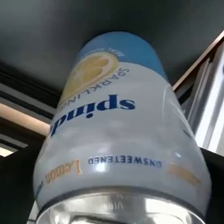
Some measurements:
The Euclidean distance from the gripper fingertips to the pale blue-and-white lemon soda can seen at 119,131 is 50 millimetres.
